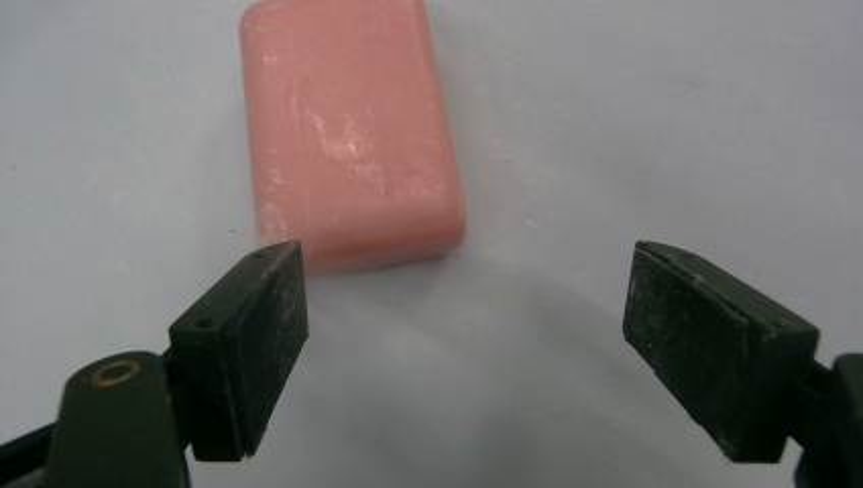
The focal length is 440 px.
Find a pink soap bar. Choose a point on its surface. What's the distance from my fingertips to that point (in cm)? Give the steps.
Where the fingertips would meet: at (465, 269), depth ≈ 11.2 cm
Pink soap bar: at (357, 188), depth ≈ 10.7 cm
Forward = object depth - fingertip depth = 10.7 - 11.2 = -0.5 cm
Right of the fingertips ≈ -2.7 cm
Down from the fingertips ≈ -2.0 cm
Distance = sqrt(forward^2 + right^2 + down^2) = sqrt((-0.5)^2 + (-2.7)^2 + (-2.0)^2) = 3.4 cm
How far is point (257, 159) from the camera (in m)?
0.111
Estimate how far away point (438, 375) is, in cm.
12.6
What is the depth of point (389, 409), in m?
0.124
